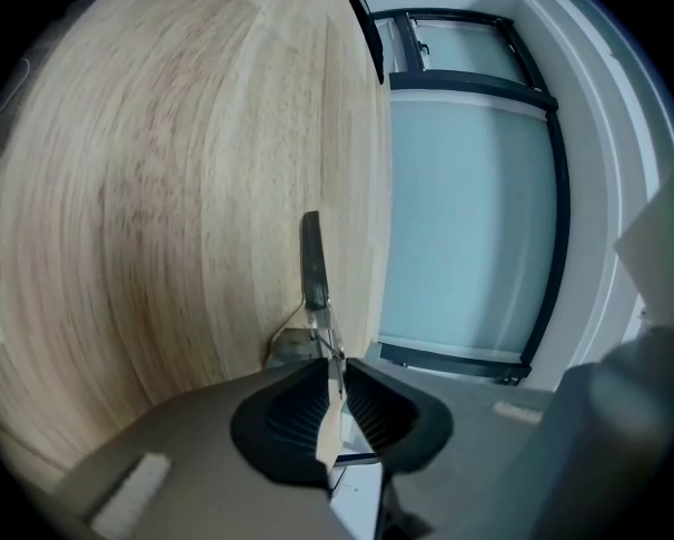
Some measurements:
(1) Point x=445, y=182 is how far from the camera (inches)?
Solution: Roughly 30.2 inches.
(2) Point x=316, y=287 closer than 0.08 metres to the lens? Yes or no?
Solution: No
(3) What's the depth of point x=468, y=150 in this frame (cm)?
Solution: It's roughly 68.7 centimetres from the lens.
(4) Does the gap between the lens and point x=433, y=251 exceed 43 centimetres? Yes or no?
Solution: Yes
